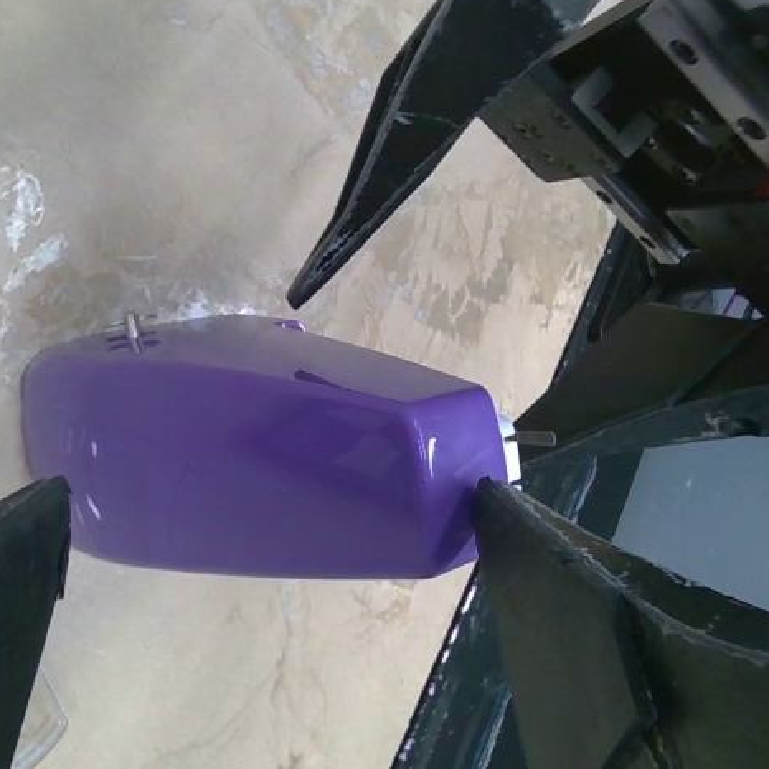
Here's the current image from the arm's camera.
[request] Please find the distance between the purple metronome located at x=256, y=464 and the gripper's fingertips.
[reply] 1.7 centimetres
